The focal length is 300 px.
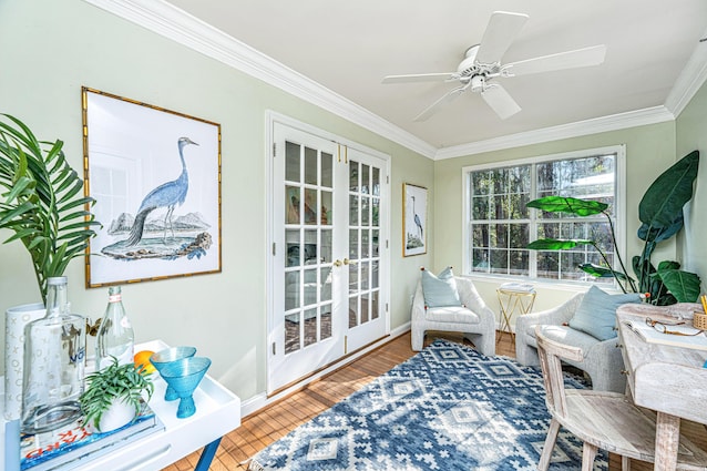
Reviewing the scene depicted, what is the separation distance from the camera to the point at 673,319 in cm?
180

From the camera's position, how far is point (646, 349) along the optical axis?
1389mm

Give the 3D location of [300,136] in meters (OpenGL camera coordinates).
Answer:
(-0.45, 0.83, -2.54)

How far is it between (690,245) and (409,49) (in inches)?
115

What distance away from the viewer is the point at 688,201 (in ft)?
8.45

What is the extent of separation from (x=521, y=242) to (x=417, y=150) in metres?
1.84

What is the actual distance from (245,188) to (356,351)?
6.75 ft

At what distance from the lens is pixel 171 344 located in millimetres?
1753

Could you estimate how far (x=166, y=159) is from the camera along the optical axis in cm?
175

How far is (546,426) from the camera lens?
200 cm

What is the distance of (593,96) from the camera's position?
2.76 metres

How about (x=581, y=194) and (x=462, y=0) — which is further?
(x=581, y=194)

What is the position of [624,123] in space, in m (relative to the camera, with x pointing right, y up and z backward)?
(2.88, 1.19, -3.18)

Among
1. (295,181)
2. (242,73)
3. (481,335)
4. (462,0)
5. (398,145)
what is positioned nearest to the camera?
(462,0)

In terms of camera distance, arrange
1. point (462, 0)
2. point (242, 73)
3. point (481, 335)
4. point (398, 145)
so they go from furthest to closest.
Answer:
1. point (398, 145)
2. point (481, 335)
3. point (242, 73)
4. point (462, 0)

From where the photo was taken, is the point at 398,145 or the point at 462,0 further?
the point at 398,145

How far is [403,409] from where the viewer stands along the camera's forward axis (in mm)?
2224

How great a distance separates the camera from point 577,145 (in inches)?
136

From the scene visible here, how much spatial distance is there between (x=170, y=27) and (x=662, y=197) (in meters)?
3.98

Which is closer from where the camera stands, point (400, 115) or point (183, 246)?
point (183, 246)

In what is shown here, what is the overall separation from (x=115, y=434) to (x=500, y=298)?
4042mm

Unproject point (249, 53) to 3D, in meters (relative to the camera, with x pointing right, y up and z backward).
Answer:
(-0.72, 1.27, -2.08)

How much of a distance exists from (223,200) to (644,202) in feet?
12.0
